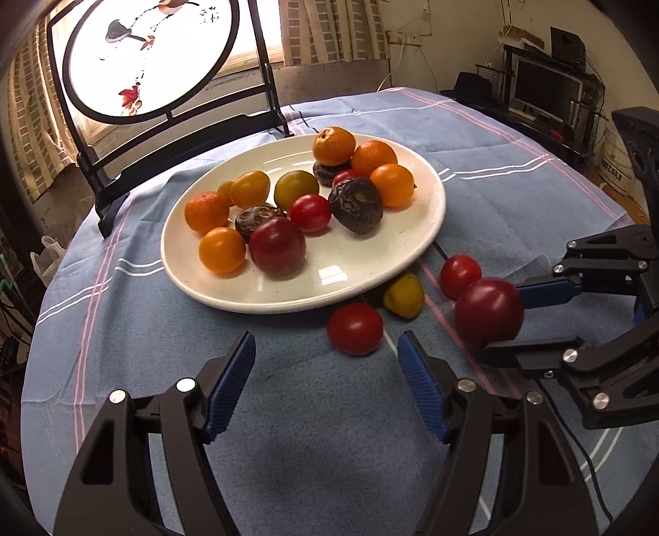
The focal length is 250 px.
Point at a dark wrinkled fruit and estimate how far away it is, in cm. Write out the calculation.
Position in the image: (355, 201)
Edge pixels: (348, 179), (365, 234)
Span in pixels = sqrt((365 - 348)^2 + (234 - 179)^2) = 58 px
Actual span: about 4.4 cm
Depth = focal length * actual span / span in pixels = 250 * 4.4 / 58 = 19.0 cm
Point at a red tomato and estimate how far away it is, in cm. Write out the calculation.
Position in the image: (355, 328)
Edge pixels: (327, 329), (383, 329)
Span in pixels = 383 - 327 = 56 px
Actual span: about 3.0 cm
Depth = focal length * actual span / span in pixels = 250 * 3.0 / 56 = 13.4 cm
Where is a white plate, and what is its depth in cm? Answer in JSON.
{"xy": [344, 265], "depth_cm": 17.8}
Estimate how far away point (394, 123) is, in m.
0.390
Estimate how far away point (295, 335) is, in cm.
15.3
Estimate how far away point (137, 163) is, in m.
0.312
